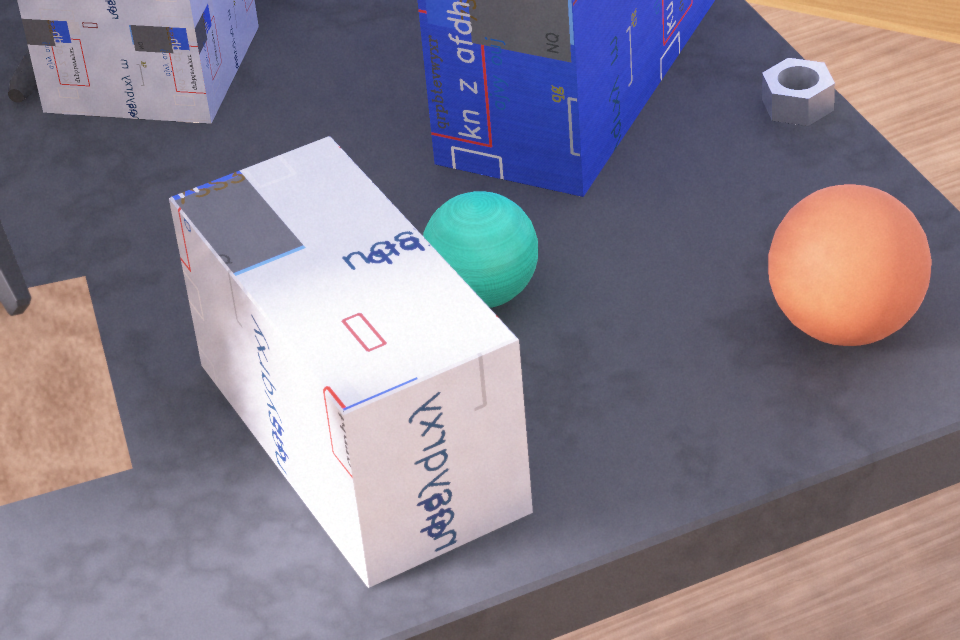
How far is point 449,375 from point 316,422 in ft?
0.157

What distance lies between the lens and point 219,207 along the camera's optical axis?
2.670ft

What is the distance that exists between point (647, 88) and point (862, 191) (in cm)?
16.2

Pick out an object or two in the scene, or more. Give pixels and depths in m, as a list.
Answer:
- ball (486, 244): 0.856 m
- nut (798, 91): 0.951 m

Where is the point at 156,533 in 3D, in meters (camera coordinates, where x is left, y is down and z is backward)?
(0.109, 0.072, -0.808)

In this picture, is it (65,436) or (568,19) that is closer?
(65,436)

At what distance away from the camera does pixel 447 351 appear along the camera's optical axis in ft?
2.457

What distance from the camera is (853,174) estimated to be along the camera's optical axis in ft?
3.052

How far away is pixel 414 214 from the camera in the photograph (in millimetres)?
931

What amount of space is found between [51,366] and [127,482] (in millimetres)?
187

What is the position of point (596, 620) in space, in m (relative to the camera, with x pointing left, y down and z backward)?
(-0.039, 0.100, -0.800)

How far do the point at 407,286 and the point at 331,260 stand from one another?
1.17 inches

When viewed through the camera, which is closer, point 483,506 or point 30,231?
point 483,506

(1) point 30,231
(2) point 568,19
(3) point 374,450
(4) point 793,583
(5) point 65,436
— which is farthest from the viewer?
(4) point 793,583

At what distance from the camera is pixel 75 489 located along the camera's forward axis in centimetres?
82.7

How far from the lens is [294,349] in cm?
75.5

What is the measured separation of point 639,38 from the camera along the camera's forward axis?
94.9cm

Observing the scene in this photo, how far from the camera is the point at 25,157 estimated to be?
38.51 inches
